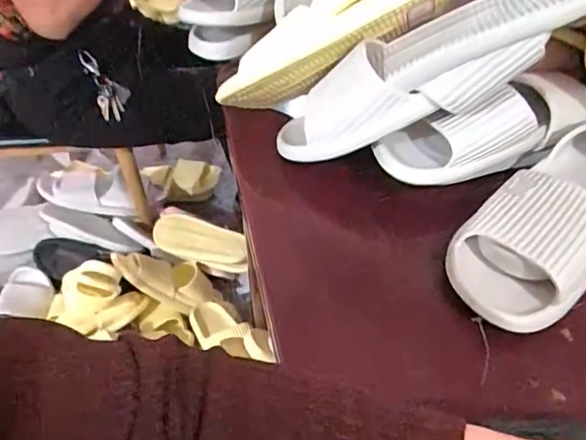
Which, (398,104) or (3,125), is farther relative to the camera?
(3,125)

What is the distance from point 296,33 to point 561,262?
31.8 cm

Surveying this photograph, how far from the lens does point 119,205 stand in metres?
1.400

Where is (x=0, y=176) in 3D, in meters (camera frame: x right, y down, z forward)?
(-0.885, -0.132, 1.625)

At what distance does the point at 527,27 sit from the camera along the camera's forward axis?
1.389 ft

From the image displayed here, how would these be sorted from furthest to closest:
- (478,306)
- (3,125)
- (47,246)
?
(47,246) > (3,125) > (478,306)

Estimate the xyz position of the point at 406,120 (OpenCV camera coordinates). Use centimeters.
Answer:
(10.4, -9.2, 49.0)

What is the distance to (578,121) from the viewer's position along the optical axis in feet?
1.747

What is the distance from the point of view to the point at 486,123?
496mm

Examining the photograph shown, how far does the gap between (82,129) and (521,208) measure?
3.038ft

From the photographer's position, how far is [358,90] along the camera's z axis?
50.0cm

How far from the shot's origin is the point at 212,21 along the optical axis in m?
0.660

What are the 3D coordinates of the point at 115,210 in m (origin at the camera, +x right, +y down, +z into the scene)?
(-0.463, -0.024, 1.397)

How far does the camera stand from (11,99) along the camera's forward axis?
1.074m

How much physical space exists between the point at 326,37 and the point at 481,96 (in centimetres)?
15.5

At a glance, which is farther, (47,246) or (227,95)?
(47,246)

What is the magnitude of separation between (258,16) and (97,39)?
0.426m

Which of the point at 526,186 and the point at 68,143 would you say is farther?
the point at 68,143

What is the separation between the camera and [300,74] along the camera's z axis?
56.2 centimetres

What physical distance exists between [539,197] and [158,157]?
4.749 ft

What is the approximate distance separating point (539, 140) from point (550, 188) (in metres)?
0.102

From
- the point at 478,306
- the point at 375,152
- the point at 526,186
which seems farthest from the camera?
the point at 375,152

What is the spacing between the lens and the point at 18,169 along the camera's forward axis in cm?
160.7
